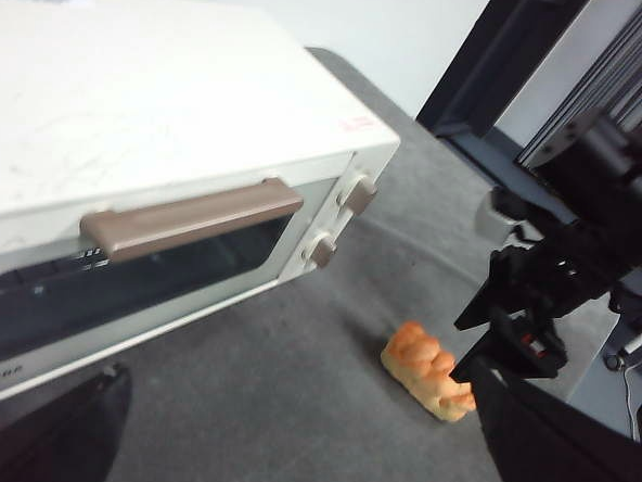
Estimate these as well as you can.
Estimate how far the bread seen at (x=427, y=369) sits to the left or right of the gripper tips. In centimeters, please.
right by 12.1 centimeters
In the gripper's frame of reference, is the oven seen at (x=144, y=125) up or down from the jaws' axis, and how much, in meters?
up by 0.042 meters
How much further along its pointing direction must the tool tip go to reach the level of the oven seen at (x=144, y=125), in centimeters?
18.5 centimeters
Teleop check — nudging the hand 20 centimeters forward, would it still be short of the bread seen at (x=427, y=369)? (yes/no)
yes
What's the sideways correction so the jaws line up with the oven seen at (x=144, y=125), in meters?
left by 0.091 meters
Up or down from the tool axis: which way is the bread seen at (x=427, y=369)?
down
